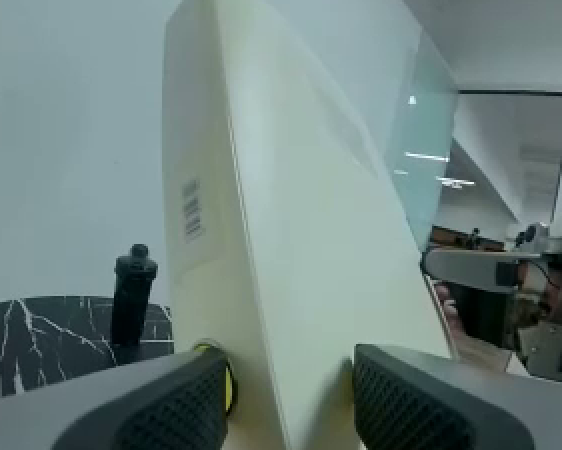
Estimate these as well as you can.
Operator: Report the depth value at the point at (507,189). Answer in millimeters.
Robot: Its depth is about 4151 millimeters.
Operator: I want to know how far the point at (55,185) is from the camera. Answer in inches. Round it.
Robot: It's about 32 inches away.
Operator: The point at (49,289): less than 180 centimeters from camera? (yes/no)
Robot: Yes
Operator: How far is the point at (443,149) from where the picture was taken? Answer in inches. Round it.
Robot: Approximately 101 inches.
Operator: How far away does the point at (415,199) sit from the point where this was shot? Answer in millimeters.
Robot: I'd say 2318 millimeters.
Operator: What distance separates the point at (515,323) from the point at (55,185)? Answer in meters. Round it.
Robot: Around 1.10 meters.
